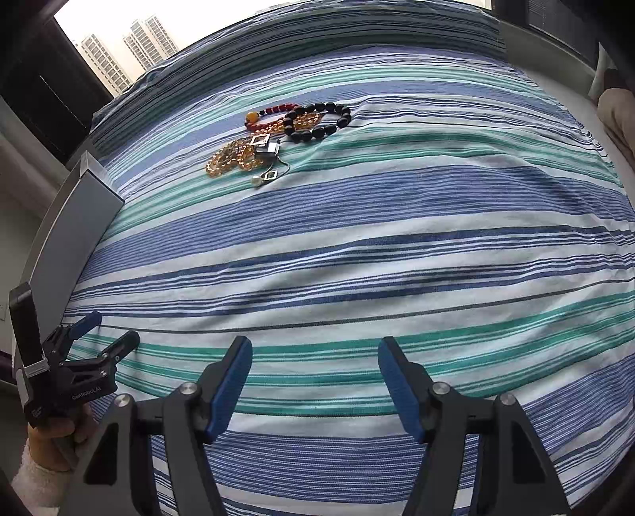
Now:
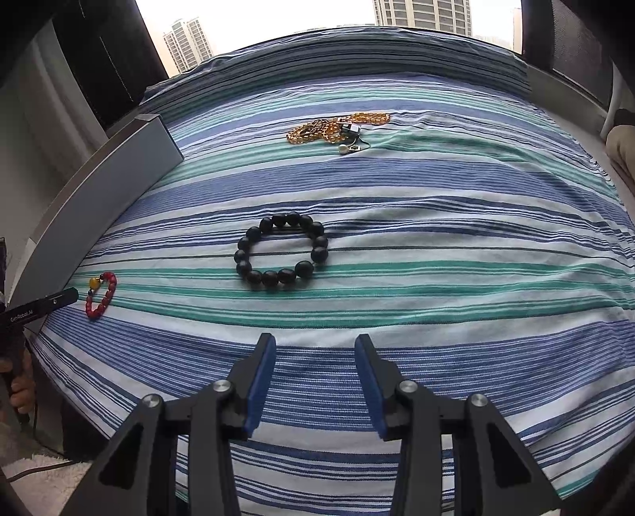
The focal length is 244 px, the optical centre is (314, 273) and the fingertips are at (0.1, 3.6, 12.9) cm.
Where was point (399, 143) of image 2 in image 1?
[323, 158]
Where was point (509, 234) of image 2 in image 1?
[458, 283]
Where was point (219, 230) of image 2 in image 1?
[150, 300]
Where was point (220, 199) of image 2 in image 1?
[149, 260]
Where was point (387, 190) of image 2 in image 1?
[298, 240]
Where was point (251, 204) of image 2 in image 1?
[172, 269]
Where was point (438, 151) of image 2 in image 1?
[375, 159]
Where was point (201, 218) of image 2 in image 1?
[137, 284]
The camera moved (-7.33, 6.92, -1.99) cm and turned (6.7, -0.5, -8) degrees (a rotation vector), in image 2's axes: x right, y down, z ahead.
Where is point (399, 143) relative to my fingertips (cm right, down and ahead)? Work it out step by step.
Same point in image 1: (323, 158)
Lens distortion: too large to triangulate
Estimated depth ≈ 23.4 cm
Right of the camera ≈ 9.6 cm
Down from the camera ≈ -14.7 cm
From the fingertips = (right, down, depth) - fingertips = (9.6, -14.7, 23.4) - (0.1, 3.6, 12.9) = (9.5, -18.3, 10.5) cm
Between the fingers? no
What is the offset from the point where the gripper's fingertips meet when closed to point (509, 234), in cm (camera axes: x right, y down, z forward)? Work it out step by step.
Same point in image 1: (458, 283)
Lens distortion: too large to triangulate
Estimated depth ≈ 15.6 cm
Right of the camera ≈ 16.6 cm
Down from the camera ≈ -3.4 cm
From the fingertips = (right, down, depth) - fingertips = (16.6, -3.4, 15.6) - (0.1, 3.6, 12.9) = (16.5, -7.0, 2.7) cm
Between the fingers? no
